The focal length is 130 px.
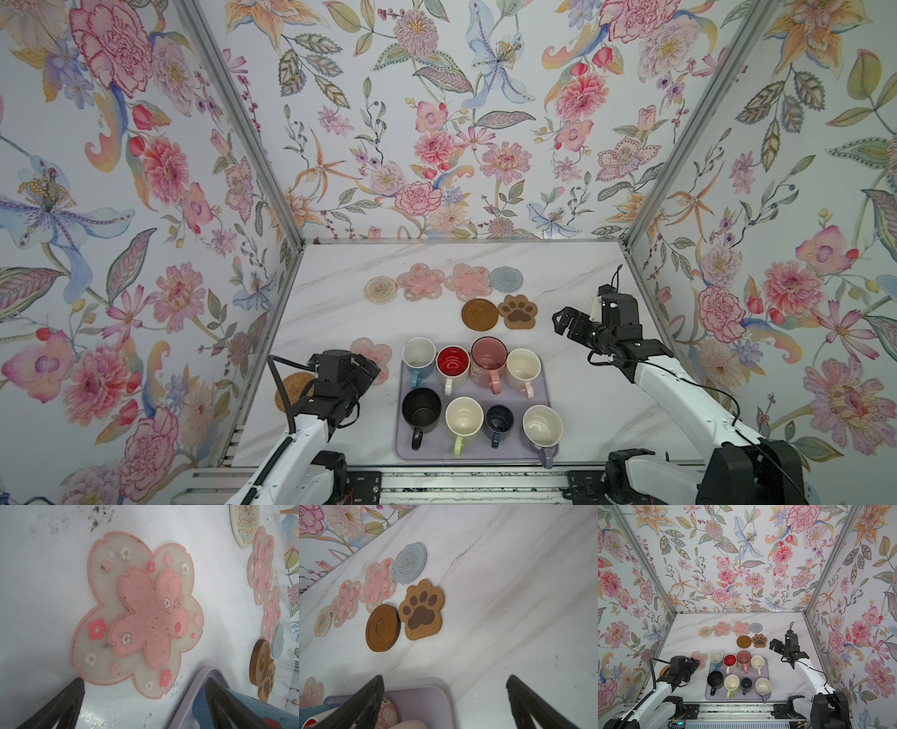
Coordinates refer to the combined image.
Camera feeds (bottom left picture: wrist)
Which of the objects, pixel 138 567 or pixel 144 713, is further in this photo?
pixel 144 713

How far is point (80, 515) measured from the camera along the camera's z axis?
0.086 metres

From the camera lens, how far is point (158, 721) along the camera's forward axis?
149mm

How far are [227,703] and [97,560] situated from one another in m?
0.123

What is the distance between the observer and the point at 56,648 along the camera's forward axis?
0.279ft

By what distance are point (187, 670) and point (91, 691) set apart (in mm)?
121

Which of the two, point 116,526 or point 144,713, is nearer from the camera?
point 116,526

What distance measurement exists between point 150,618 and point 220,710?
0.277 ft

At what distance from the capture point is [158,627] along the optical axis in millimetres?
136

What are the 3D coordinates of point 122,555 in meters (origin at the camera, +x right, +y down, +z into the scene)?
(-0.023, -0.049, 0.106)

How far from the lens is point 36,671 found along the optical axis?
80 millimetres

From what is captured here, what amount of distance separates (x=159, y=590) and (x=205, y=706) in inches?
5.85

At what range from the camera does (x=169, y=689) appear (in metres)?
0.155

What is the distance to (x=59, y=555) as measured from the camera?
8.1 centimetres

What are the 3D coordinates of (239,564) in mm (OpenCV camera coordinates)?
(162, -88, 232)

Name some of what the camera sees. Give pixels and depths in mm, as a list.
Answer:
- pink flower coaster (138, 613): 120 mm

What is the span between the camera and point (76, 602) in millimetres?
89
